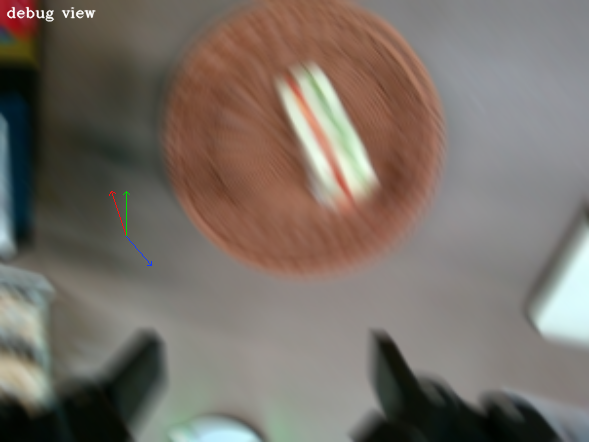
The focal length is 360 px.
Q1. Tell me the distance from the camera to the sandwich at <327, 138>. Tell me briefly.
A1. Estimated at 32.9 cm.

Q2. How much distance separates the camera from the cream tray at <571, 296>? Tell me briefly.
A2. 48.2 cm, roughly.

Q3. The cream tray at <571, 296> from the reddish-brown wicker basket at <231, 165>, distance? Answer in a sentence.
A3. That's roughly 48.5 cm.

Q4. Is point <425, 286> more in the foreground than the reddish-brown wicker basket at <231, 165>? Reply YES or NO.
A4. NO

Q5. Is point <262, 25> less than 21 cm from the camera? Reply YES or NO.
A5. NO

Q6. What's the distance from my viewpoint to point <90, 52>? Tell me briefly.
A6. About 39.7 cm.

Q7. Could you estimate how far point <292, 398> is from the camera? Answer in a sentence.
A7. It's roughly 60.0 cm from the lens.

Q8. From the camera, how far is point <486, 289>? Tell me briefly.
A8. 49.2 cm from the camera.

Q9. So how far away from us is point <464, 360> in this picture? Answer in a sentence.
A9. It's about 54.5 cm away.

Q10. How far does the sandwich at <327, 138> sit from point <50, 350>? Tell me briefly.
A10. Around 58.4 cm.

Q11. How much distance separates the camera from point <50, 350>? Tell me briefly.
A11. Maybe 58.9 cm.

